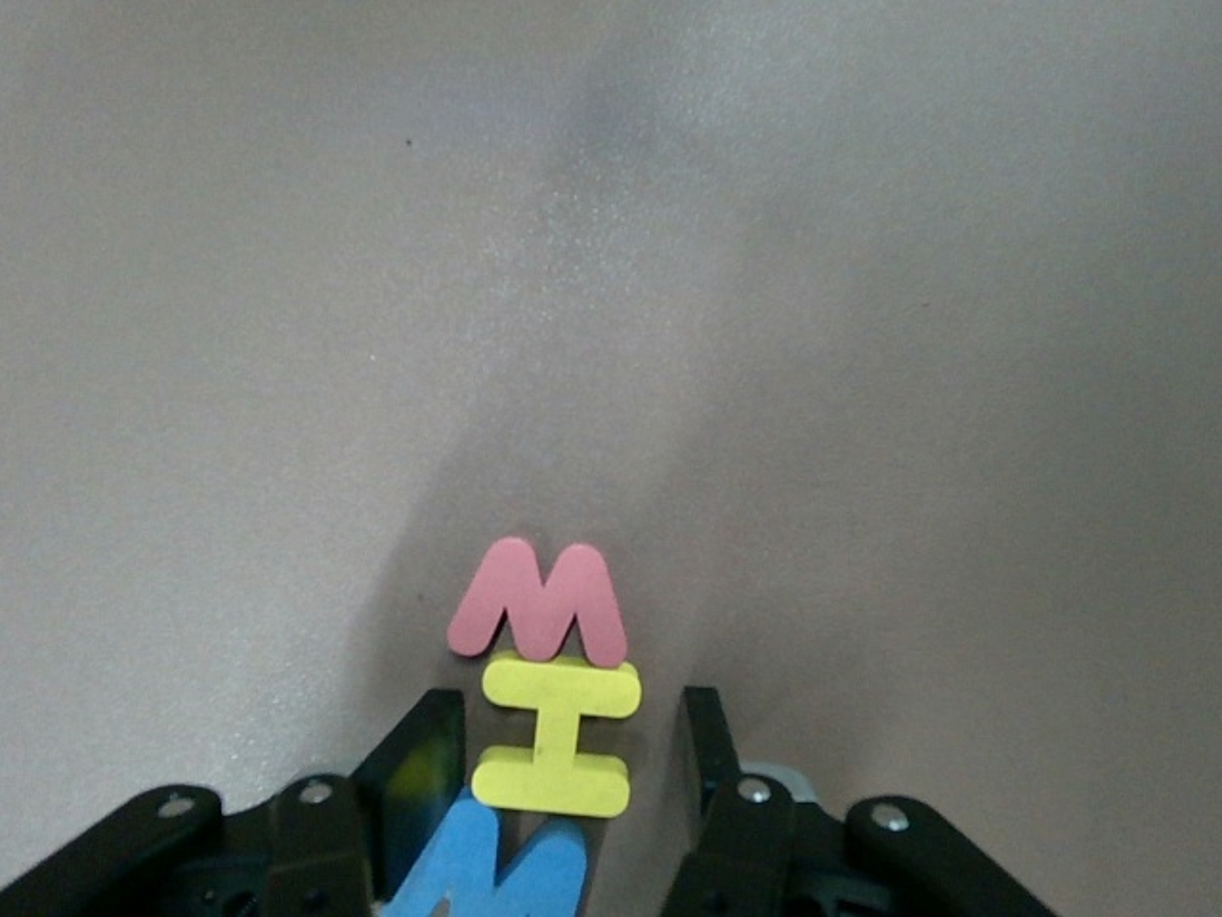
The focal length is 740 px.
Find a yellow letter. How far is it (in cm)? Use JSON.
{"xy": [556, 736], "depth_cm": 14.7}
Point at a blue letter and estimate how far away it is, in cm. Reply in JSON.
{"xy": [485, 870], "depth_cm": 14.6}
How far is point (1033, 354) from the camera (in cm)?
15.8
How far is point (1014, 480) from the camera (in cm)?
15.8
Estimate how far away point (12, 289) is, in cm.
15.0
